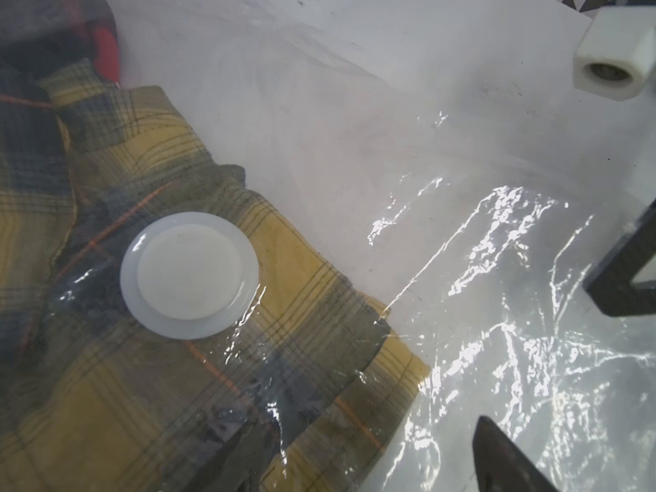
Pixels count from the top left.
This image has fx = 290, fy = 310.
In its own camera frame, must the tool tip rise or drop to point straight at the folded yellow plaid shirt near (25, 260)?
In the picture, up.
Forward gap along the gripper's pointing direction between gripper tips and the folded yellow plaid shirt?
That'd be 2.0 in.
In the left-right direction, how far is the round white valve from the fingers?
Something like 2.9 in to the left.
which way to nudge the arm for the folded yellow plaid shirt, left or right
Left!
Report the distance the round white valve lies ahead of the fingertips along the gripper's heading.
Still 2.3 in.
